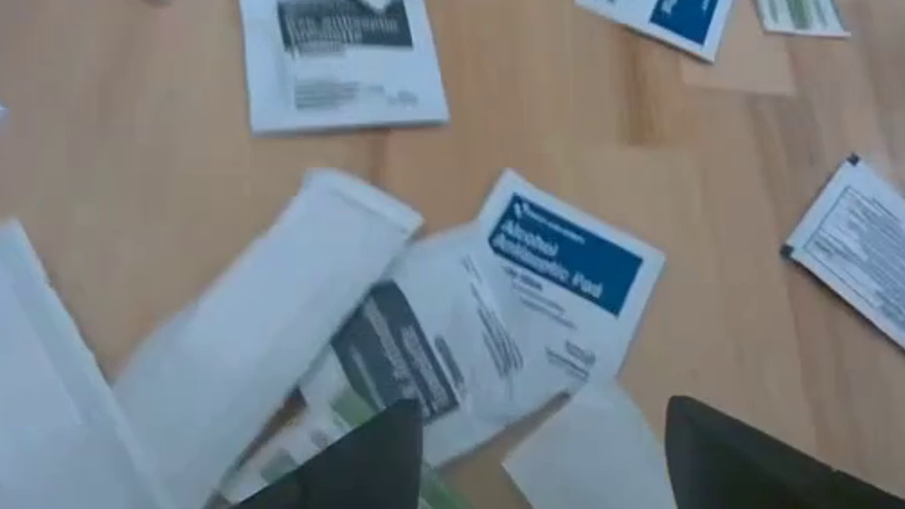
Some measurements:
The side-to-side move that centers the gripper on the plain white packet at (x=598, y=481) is 0.5 inches to the right.
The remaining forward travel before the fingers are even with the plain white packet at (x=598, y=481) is 0.7 inches.
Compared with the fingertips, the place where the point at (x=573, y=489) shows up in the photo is lower.
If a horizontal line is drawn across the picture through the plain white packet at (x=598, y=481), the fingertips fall above it.
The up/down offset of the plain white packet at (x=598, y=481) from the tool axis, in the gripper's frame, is 1.0 inches down.
